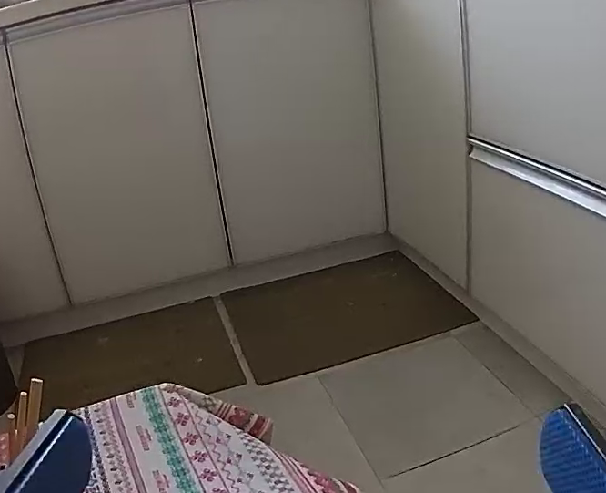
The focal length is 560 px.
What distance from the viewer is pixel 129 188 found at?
3.890ft

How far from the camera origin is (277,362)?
1.107 metres

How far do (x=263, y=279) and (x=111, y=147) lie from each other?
0.491 metres

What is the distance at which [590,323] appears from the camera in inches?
29.07

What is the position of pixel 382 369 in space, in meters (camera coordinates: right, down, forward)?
(0.151, 0.233, 1.045)

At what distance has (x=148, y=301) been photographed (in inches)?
51.61

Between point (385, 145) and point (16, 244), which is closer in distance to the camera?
point (16, 244)

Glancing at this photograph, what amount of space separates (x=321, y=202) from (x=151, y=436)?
865 millimetres

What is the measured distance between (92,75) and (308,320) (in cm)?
70.3

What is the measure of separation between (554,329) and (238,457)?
0.563m

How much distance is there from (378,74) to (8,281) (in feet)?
3.208

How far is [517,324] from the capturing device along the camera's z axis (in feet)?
3.086

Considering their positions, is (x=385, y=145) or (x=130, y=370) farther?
(x=385, y=145)

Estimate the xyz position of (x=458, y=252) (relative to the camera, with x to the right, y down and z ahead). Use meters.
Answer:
(0.307, 0.012, 1.086)

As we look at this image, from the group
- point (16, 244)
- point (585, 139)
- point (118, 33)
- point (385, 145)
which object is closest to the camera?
point (585, 139)

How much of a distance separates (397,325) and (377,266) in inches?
10.55

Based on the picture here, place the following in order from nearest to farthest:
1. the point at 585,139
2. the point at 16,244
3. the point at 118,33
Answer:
1. the point at 585,139
2. the point at 118,33
3. the point at 16,244

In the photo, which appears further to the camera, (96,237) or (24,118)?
(96,237)

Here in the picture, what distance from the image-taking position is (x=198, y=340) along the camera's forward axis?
120.5 cm

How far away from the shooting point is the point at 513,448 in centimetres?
80.5

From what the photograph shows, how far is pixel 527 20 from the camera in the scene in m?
0.710

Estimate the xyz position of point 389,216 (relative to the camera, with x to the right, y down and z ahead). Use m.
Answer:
(0.216, -0.075, 1.388)

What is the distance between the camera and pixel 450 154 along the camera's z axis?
1029 millimetres
